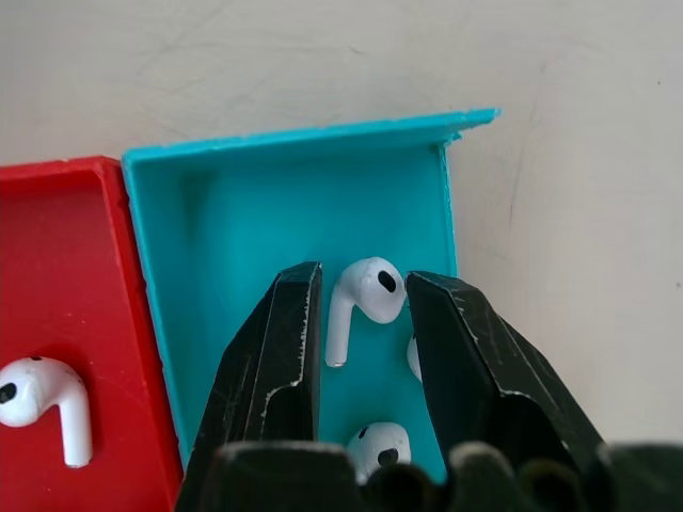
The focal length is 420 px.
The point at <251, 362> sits 6 cm from the camera.
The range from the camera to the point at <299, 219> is 11 cm.
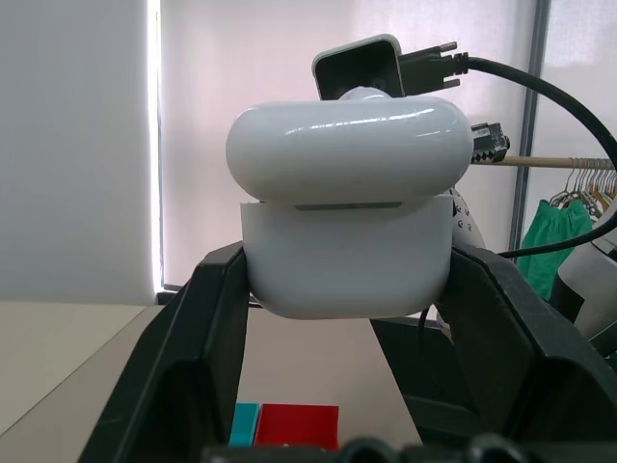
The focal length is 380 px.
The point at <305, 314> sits 9 cm from the camera.
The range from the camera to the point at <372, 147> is 7 cm.
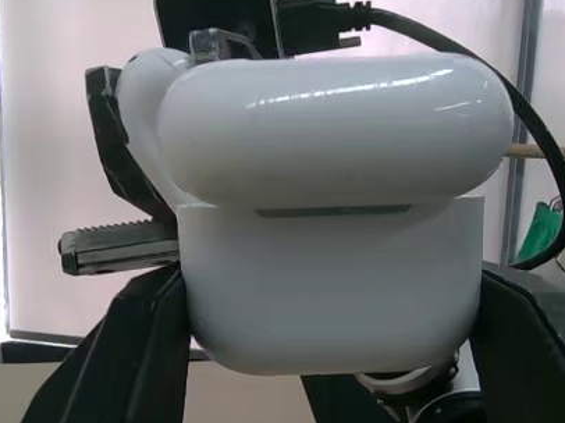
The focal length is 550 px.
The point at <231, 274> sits 9 cm from the camera.
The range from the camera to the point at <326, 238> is 9 cm.
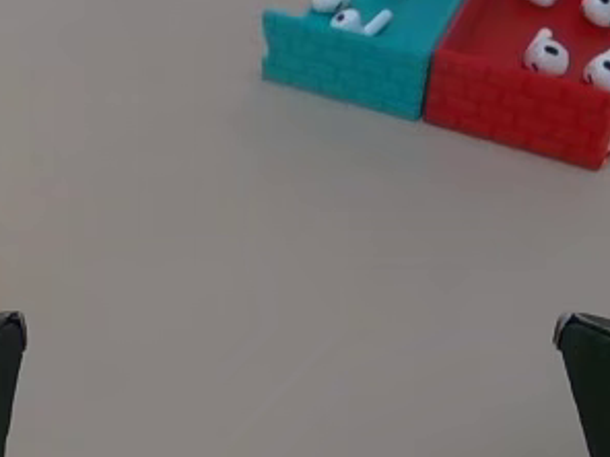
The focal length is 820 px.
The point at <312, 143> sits 32 cm from the camera.
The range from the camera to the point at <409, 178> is 31 cm.
